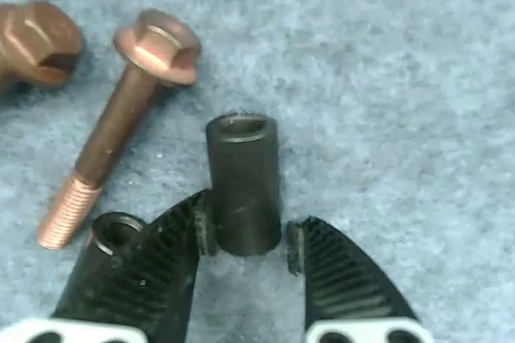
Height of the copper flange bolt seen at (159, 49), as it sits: 0.016 m
